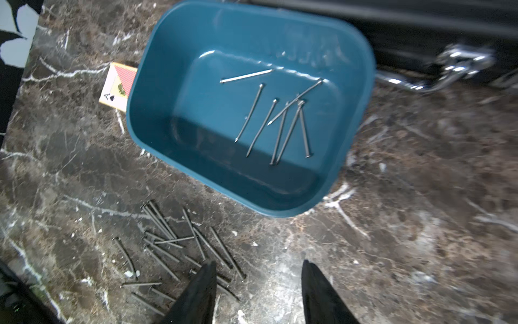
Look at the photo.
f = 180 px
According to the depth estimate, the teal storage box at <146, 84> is 22.9 cm from the camera.
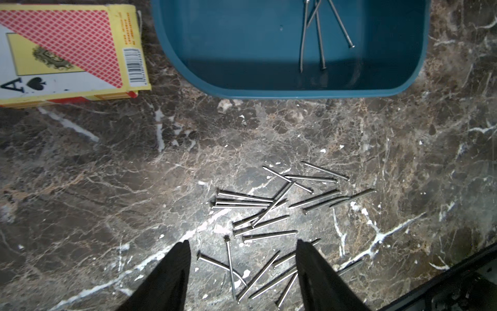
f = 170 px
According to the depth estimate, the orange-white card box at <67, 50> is 13.6 cm from the camera.
